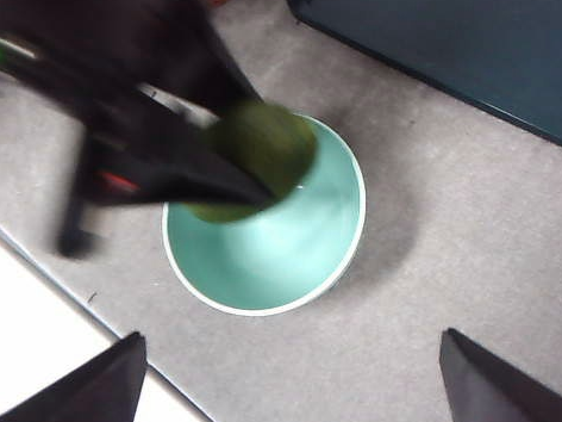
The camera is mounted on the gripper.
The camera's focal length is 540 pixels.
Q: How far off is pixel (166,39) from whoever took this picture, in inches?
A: 7.9
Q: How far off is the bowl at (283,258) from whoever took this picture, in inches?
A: 13.4
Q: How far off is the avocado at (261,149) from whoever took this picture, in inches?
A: 9.1
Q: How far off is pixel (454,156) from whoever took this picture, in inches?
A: 13.1
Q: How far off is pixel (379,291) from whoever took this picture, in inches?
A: 12.7
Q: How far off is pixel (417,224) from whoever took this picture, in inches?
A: 12.9
